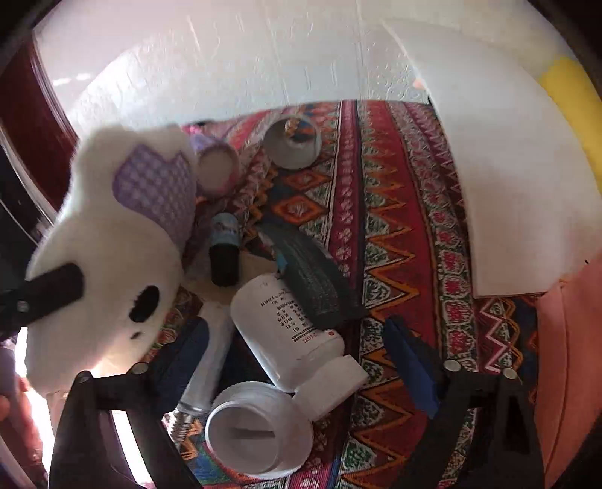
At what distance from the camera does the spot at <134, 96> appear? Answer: approximately 42.2 cm
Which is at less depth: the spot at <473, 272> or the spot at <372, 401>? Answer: the spot at <372, 401>
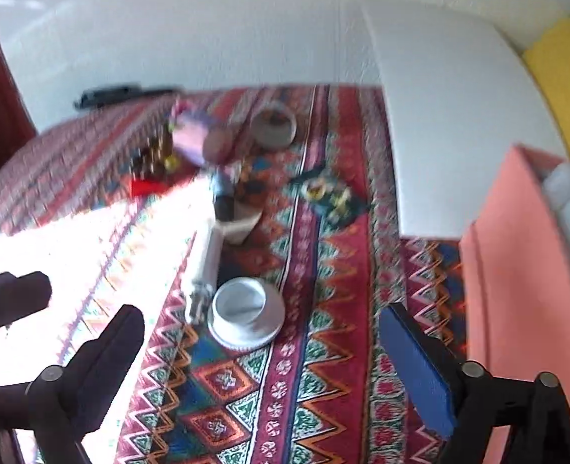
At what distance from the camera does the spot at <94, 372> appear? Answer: approximately 6.5 cm
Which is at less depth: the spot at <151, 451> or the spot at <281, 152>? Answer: the spot at <151, 451>
